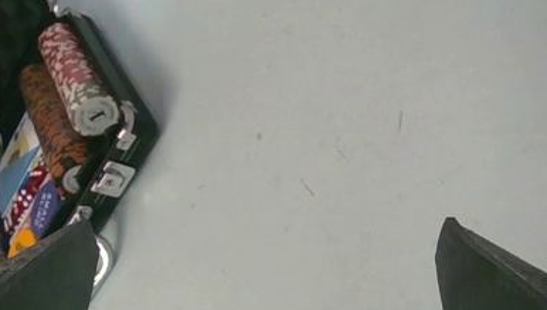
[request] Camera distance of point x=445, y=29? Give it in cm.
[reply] 31.0
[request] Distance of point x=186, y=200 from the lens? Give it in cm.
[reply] 42.6
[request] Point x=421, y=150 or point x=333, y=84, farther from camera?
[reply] point x=333, y=84
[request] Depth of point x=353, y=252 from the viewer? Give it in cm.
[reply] 31.3
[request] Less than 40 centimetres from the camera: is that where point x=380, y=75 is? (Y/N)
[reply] Y.
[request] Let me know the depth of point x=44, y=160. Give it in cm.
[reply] 50.1
